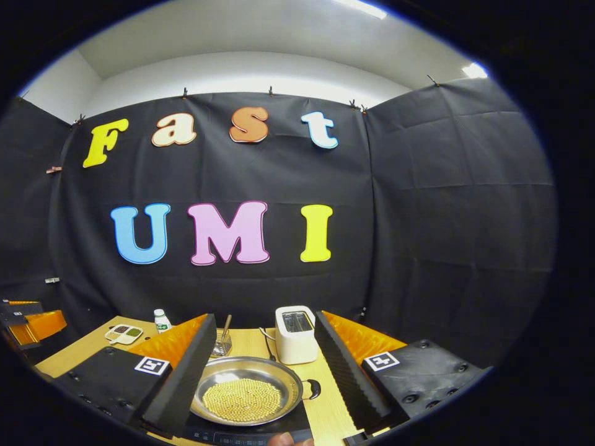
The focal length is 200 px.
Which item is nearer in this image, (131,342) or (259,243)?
(131,342)

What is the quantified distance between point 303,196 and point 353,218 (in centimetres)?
31.8

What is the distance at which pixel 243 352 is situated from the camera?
56.8 centimetres

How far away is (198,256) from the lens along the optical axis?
845mm

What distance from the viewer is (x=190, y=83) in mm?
947

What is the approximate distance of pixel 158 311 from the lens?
50.3 cm

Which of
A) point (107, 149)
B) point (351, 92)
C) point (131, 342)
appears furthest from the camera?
point (351, 92)

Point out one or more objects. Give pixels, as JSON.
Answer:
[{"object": "worktop", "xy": [323, 396]}, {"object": "dark induction cooktop", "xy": [243, 433]}]

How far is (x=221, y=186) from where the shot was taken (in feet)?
3.00

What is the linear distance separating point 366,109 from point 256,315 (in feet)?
5.72

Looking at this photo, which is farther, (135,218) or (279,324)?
(135,218)

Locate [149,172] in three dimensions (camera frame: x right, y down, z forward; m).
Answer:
(-0.751, -0.310, 0.792)

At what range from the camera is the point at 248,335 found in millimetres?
697

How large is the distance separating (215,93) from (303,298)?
1.46 meters

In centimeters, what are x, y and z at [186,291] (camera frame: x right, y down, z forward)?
(-53.1, 38.4, 81.1)

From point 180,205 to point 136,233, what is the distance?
0.29 m

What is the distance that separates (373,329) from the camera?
0.96m

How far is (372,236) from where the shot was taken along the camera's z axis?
111.0 cm
